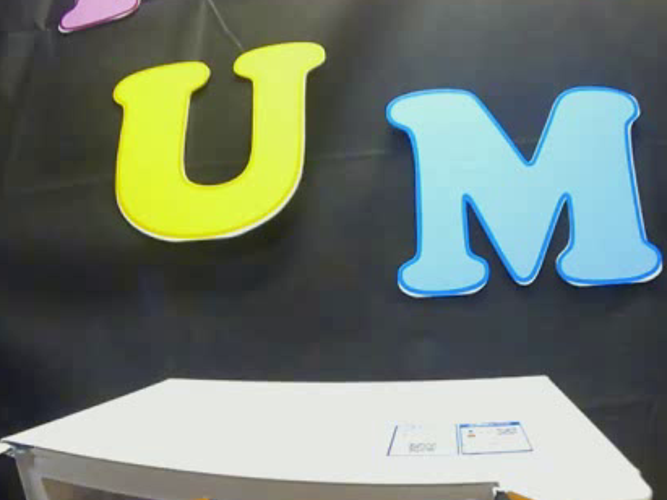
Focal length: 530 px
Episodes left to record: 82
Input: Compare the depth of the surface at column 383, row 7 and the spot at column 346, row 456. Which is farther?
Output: surface at column 383, row 7
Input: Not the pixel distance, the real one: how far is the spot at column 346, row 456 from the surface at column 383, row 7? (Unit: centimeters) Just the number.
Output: 69.1
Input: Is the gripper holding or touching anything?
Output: No, the gripper doesn't appear to be holding or touching anything.
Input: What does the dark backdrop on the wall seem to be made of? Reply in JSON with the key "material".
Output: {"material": "fabric"}
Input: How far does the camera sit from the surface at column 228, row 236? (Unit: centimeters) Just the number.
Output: 68.0
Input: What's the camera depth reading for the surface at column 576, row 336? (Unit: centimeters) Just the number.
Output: 59.3
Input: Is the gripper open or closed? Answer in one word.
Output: Open
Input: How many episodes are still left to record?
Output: There are 82 episodes left to record.
